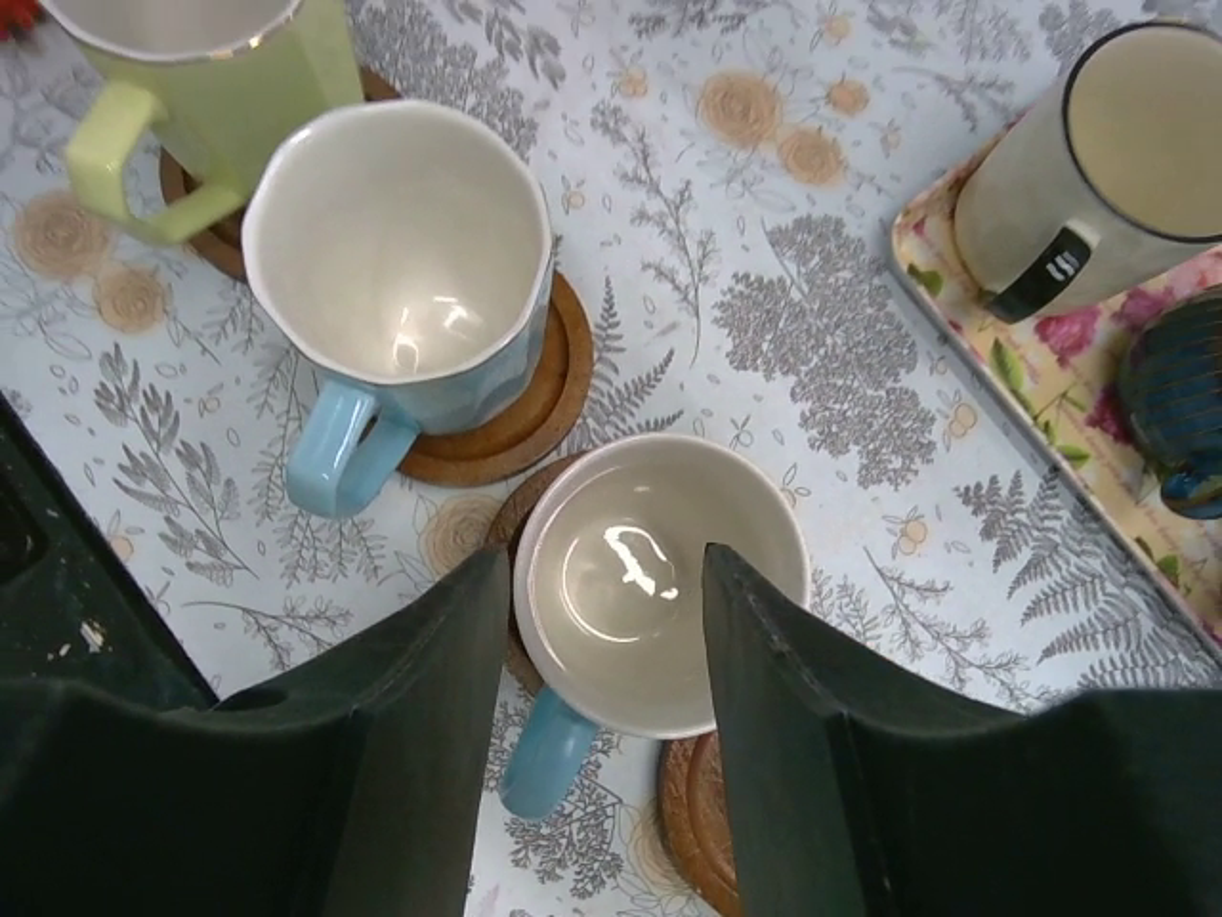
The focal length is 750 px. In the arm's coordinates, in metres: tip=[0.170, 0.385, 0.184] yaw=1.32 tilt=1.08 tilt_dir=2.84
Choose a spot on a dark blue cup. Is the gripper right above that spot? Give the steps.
Dark blue cup: pixel (1169, 381)
Where the gripper would land: (572, 593)
Gap right in the image ≈ 0.246 m
Gap up in the image ≈ 0.087 m
Image right, in the arm's axes = (cos(yaw), sin(yaw)) = (cos(1.32), sin(1.32)) = (0.248, 0.969)
Image up, in the arm's axes = (-sin(yaw), cos(yaw)) = (-0.969, 0.248)
Move = gap right · image right + gap up · image up = 0.246 · (0.248, 0.969) + 0.087 · (-0.969, 0.248) = (-0.023, 0.260) m
Goal = tip + move = (0.170, 0.385) + (-0.023, 0.260) = (0.147, 0.645) m
Length of the move = √((-0.023)² + 0.260²) = 0.261 m
Lined up (within 0.02 m)? 0.261 ≥ 0.02, so no
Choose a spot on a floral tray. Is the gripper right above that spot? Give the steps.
Floral tray: pixel (1051, 367)
Where the gripper would land: (572, 593)
Gap right in the image ≈ 0.222 m
Gap up in the image ≈ 0.104 m
Image right, in the arm's axes = (cos(yaw), sin(yaw)) = (cos(1.32), sin(1.32)) = (0.248, 0.969)
Image up, in the arm's axes = (-sin(yaw), cos(yaw)) = (-0.969, 0.248)
Move = gap right · image right + gap up · image up = 0.222 · (0.248, 0.969) + 0.104 · (-0.969, 0.248) = (-0.046, 0.241) m
Goal = tip + move = (0.170, 0.385) + (-0.046, 0.241) = (0.124, 0.626) m
Length of the move = √((-0.046)² + 0.241²) = 0.245 m
Lined up (within 0.02 m)? 0.245 ≥ 0.02, so no
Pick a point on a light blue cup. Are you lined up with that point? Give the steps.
Light blue cup: pixel (396, 230)
Where the gripper would land: (572, 593)
Gap right in the image ≈ -0.065 m
Gap up in the image ≈ 0.120 m
Image right, in the arm's axes = (cos(yaw), sin(yaw)) = (cos(1.32), sin(1.32)) = (0.248, 0.969)
Image up, in the arm's axes = (-sin(yaw), cos(yaw)) = (-0.969, 0.248)
Move = gap right · image right + gap up · image up = -0.065 · (0.248, 0.969) + 0.120 · (-0.969, 0.248) = (-0.132, -0.033) m
Goal = tip + move = (0.170, 0.385) + (-0.132, -0.033) = (0.038, 0.352) m
Length of the move = √((-0.132)² + (-0.033)²) = 0.136 m
Lined up (within 0.02 m)? 0.136 ≥ 0.02, so no
